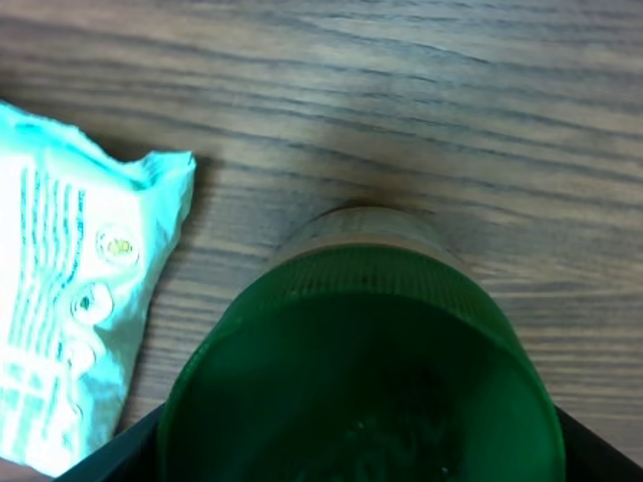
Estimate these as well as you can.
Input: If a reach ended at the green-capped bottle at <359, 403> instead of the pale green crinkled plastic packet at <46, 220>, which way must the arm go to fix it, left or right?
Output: left
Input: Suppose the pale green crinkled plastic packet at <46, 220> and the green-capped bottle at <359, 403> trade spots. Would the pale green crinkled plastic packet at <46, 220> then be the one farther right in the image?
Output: yes
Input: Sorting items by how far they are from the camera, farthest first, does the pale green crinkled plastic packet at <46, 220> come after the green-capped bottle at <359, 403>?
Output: no
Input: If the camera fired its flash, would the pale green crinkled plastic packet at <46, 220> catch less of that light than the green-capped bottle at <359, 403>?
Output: yes
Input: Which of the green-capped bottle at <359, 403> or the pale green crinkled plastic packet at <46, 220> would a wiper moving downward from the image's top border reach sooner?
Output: the pale green crinkled plastic packet
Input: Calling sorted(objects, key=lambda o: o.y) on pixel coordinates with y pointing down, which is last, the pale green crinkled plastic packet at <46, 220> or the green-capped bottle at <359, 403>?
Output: the green-capped bottle
